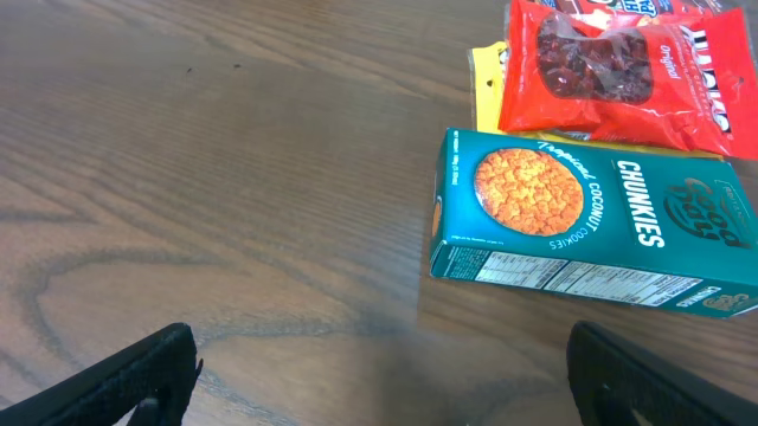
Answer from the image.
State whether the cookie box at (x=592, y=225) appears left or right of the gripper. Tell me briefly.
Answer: right
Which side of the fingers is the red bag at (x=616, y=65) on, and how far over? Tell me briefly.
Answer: About 15.2 centimeters right, I think.
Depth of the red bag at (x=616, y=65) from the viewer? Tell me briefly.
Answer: The red bag at (x=616, y=65) sits about 24.2 centimeters away.
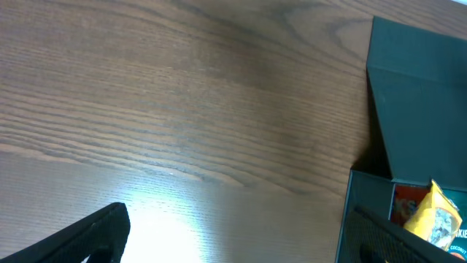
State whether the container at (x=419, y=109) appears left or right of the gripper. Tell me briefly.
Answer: right
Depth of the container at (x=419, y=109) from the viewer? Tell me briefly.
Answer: The container at (x=419, y=109) sits about 35.1 centimeters away.
